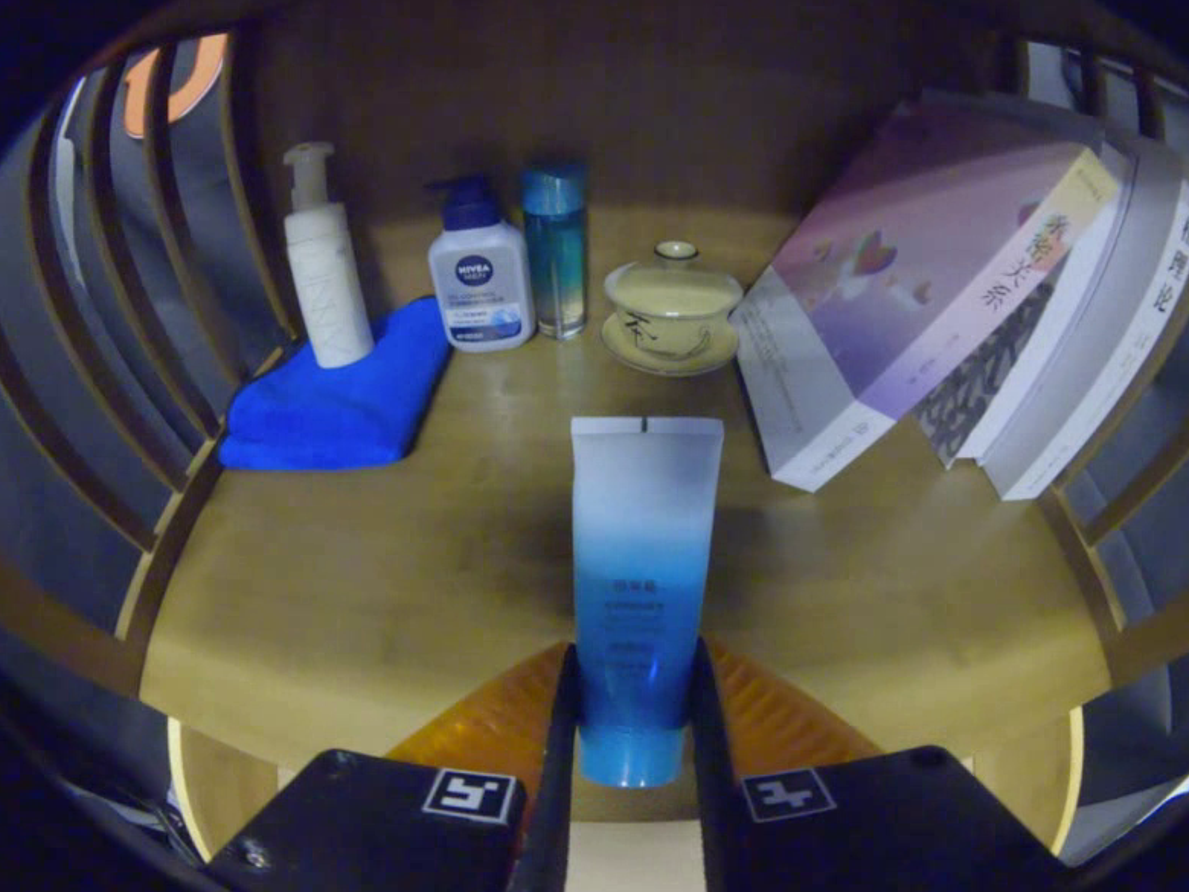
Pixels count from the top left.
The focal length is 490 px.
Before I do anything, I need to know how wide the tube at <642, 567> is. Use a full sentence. The width across the tube at <642, 567> works out to 3.2 cm.
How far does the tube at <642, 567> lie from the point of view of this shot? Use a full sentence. In camera coordinates, the tube at <642, 567> has a depth of 11.6 cm.
